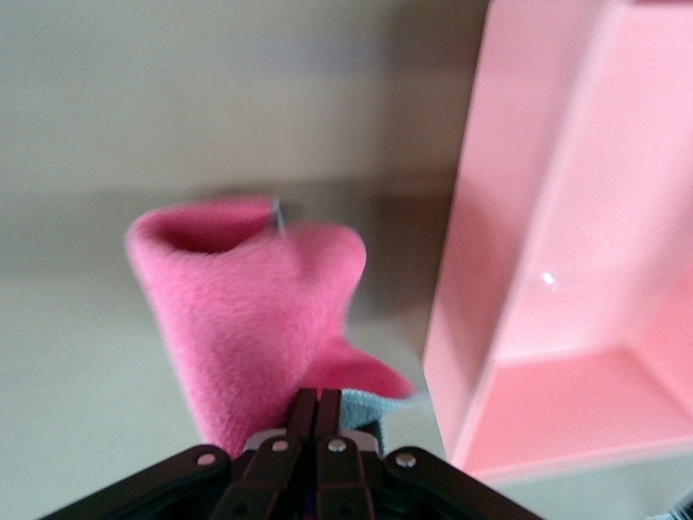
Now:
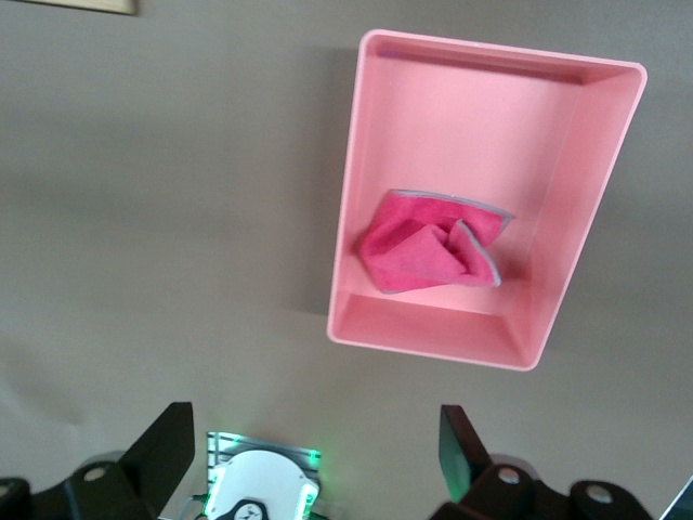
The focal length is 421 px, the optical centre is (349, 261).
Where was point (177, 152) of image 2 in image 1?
[101, 253]
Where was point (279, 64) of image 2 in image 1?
[285, 51]
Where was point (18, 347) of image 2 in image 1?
out of view
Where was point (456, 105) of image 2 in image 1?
[617, 80]
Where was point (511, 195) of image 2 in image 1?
[670, 202]
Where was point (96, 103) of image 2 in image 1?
out of view
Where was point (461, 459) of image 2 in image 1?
on the gripper
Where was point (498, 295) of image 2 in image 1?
[623, 324]
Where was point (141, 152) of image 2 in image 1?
[25, 267]
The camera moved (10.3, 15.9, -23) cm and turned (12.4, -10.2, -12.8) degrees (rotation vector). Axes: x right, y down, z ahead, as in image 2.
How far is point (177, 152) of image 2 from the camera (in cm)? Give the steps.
In image 1: (101, 253)
Lens distortion: small
Without the rotation = (101, 253) rotated by (-12.4, 10.2, 12.8) degrees = (189, 298)
Parallax in y = 298 − 152 = 146 px
Pixels from centre = 298 − 261 = 37 px
Depth = (focal length × move down − pixels from centre × move ahead) / parallax = (421 × 15.9 − 37 × (-23)) / 146 = (6693.9 − (-851)) / 146 = 7544.9 / 146 = 51.7 cm
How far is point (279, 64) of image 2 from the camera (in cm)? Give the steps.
In image 1: (285, 51)
Lens distortion: small
Without the rotation = (285, 51) rotated by (-12.4, 10.2, 12.8) degrees = (397, 155)
Parallax in x = 397 − 279 = 118 px
Pixels from centre = 397 − 349 = 48 px
Depth = (focal length × move right − pixels from centre × move ahead) / parallax = (421 × 10.3 − 48 × (-23)) / 118 = (4336.3 − (-1104)) / 118 = 5440.3 / 118 = 46.1 cm
